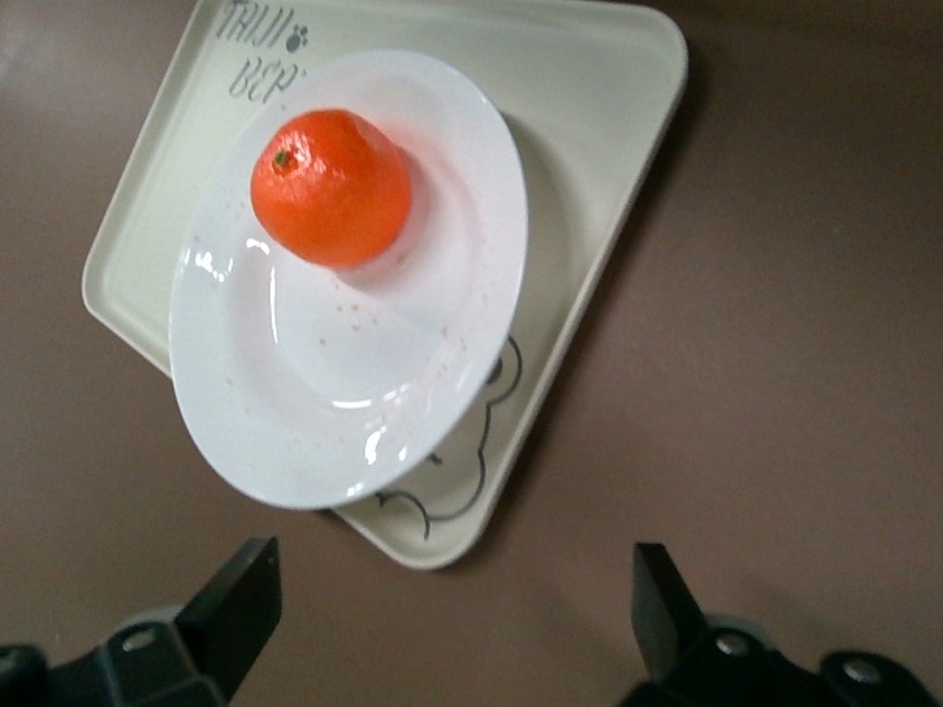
Aligning the TCP with the plate at x=373, y=381 requires a shift to the left.
Getting the TCP in line with the orange at x=331, y=187 takes 61 millimetres left and 112 millimetres up.
From the wrist cam's viewpoint, getting the tool on the plate at x=373, y=381 means going up.
